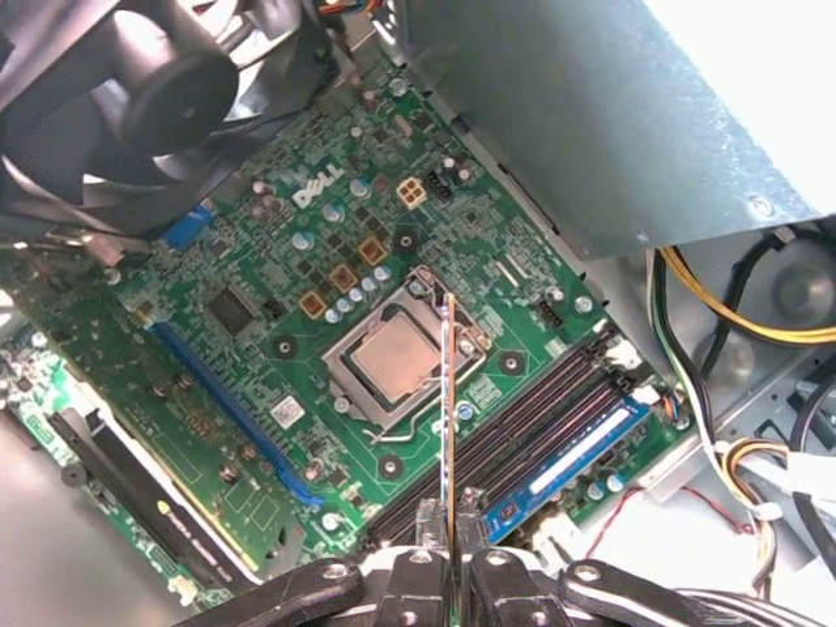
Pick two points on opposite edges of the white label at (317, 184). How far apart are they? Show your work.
True size ≈ 2.4 cm
Opposite edges: (297, 203), (336, 168)
Size in pixels = √((336 − 297)² + (203 − 168)²) = 52 px
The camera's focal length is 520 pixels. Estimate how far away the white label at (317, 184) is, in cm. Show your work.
Distance from the camera = focal length × true size / size in pixels = 520 × 2.4 / 52 = 24.0 cm
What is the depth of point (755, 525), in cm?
22.5
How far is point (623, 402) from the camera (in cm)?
23.2
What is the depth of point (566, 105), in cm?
15.3
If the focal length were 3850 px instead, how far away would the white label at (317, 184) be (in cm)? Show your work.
Distance from the camera = focal length × true size / size in pixels = 3850 × 2.4 / 52 = 177.7 cm
